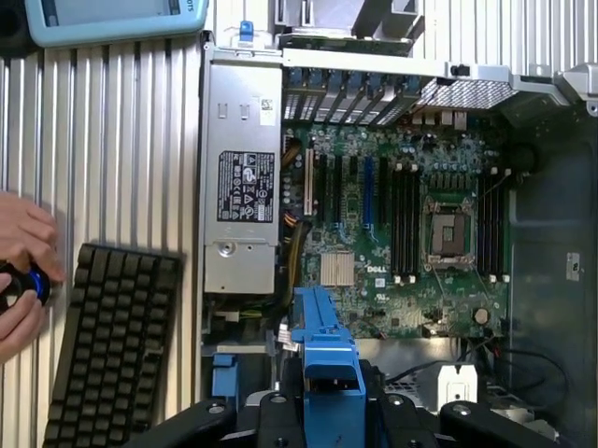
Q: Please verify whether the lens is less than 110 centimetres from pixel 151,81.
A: yep
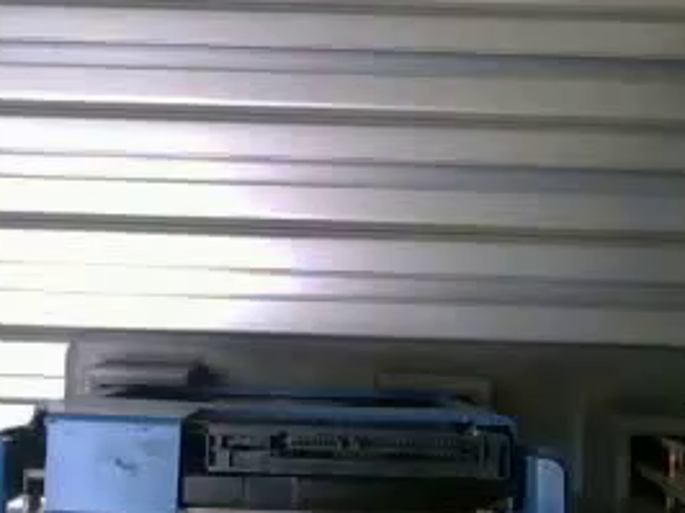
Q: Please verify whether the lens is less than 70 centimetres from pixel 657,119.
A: yep
